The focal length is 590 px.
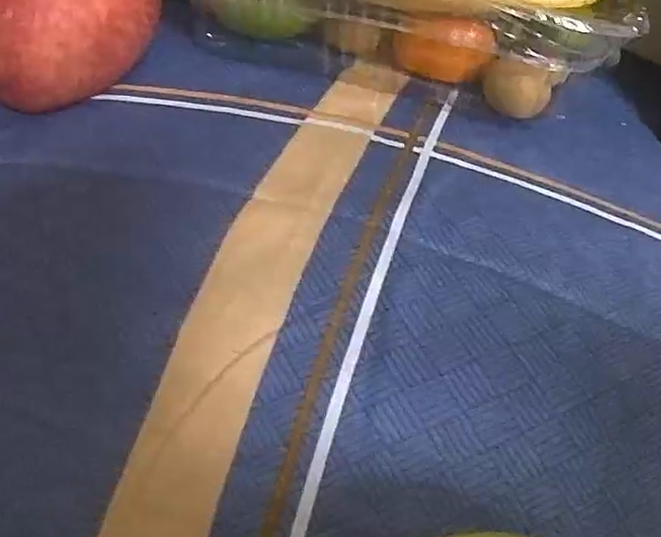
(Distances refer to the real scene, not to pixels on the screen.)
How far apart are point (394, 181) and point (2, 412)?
0.136 m

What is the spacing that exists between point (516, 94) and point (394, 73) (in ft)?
0.169

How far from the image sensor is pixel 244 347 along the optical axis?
0.149 metres

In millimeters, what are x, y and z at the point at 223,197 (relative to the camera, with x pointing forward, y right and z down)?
(183, -34, -24)

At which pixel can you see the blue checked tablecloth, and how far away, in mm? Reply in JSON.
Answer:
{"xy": [55, 345], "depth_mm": 149}

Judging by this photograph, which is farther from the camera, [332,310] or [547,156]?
[547,156]

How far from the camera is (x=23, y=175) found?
0.193m

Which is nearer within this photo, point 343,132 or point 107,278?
point 107,278

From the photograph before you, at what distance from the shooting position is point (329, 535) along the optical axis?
119mm

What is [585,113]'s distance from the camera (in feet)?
0.775

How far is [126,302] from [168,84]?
0.364 feet

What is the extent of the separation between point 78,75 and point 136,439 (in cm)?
14.7

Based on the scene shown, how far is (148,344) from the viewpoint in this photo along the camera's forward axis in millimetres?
149

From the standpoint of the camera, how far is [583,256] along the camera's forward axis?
177mm

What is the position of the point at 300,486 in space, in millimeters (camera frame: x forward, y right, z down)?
(126, -8, 49)

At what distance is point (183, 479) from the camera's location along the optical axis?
0.126 metres

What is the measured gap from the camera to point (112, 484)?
12.5 centimetres

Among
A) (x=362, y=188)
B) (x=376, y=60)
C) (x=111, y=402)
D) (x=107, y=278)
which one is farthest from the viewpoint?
(x=376, y=60)
